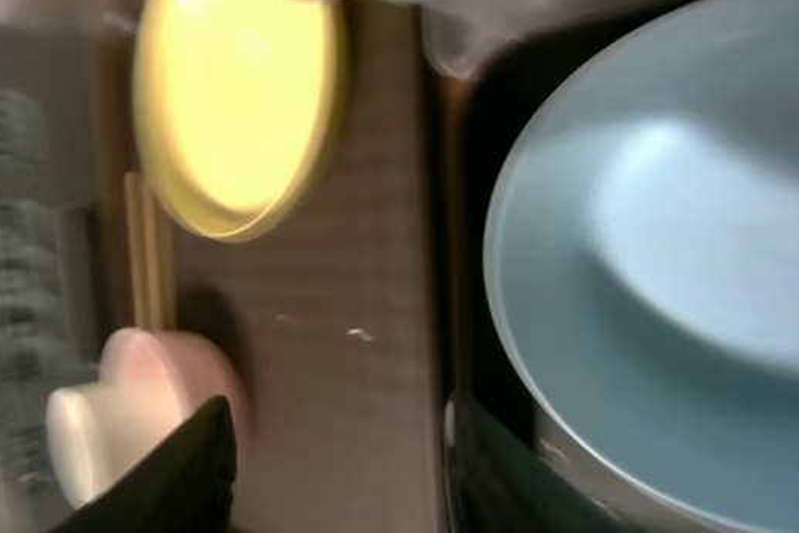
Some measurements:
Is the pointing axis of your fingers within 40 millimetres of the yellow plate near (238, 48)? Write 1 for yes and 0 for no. 0
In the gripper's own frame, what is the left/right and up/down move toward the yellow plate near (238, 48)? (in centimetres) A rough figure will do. Move the gripper 5 centimetres to the left and 6 centimetres up.
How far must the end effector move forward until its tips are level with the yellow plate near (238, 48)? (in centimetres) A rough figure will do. About 24 centimetres along the axis.
